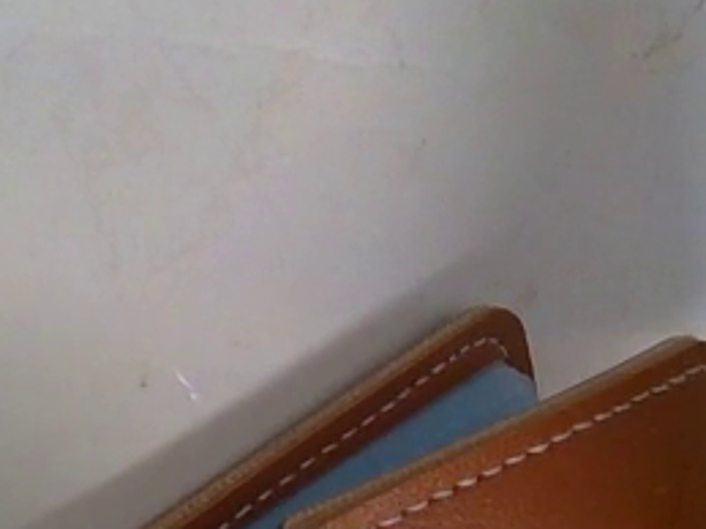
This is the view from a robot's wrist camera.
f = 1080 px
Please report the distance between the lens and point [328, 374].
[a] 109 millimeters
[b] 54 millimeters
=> [a]
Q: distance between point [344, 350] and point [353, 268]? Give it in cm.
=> 0.9 centimeters
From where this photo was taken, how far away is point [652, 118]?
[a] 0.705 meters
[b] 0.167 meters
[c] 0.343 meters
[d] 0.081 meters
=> [b]
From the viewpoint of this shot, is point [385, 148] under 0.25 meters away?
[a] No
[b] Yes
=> [b]
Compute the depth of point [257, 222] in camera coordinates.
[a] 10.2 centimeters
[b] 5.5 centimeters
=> [a]
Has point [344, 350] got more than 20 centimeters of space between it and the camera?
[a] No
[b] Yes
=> [a]
